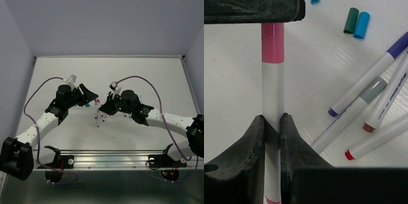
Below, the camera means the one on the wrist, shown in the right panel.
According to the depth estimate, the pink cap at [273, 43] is 12.7 centimeters from the camera.
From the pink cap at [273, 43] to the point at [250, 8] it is 2.9 centimeters.
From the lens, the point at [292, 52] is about 33.1 centimeters away.
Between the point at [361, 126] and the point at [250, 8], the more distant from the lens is the point at [361, 126].
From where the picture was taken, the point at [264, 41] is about 12.9 centimeters away.
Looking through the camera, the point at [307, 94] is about 31.0 centimeters away.
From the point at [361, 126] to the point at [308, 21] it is 15.5 centimeters.
